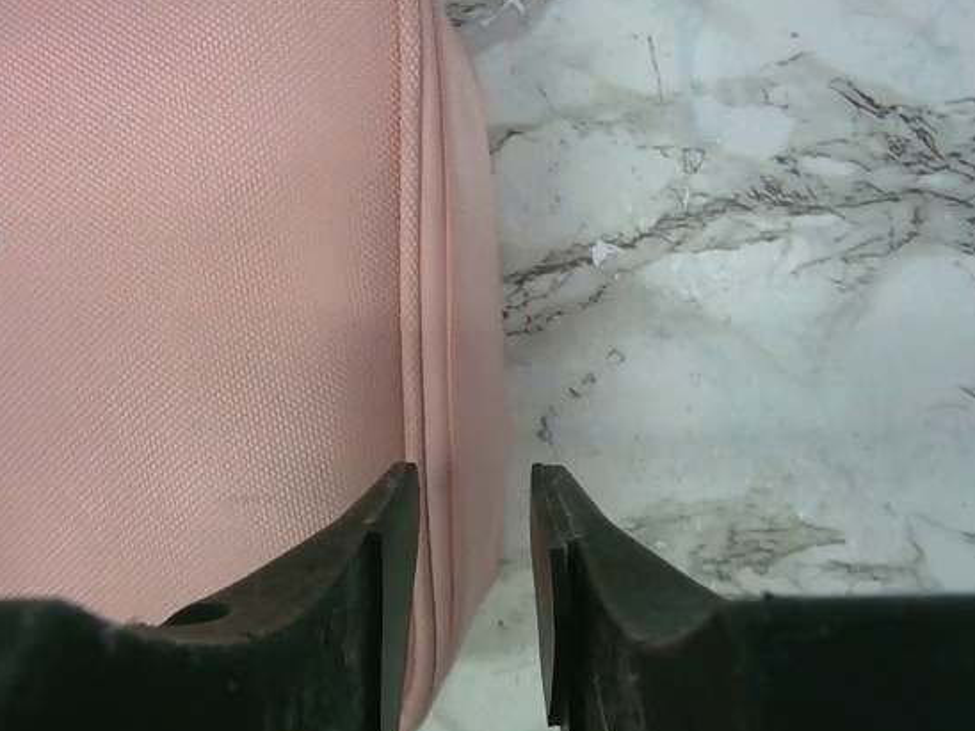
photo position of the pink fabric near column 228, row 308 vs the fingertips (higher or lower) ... higher
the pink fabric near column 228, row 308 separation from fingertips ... 6.7 cm
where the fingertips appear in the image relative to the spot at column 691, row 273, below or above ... below
